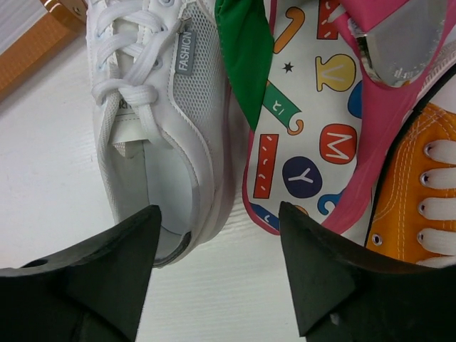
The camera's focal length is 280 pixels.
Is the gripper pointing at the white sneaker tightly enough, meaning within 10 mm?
no

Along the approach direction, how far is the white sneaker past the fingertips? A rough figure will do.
34 mm

